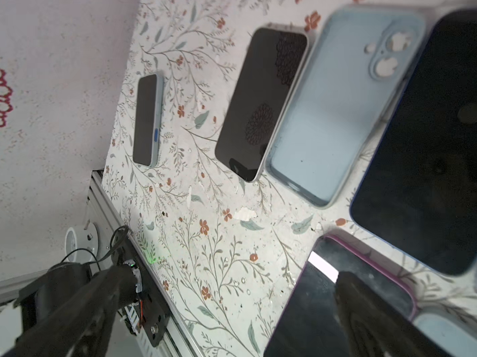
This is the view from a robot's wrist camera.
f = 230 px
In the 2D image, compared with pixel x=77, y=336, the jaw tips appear higher.
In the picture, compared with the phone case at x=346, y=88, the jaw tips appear lower.
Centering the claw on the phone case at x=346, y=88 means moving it 4 in right and 2 in up.
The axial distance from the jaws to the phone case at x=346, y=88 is 5 in.
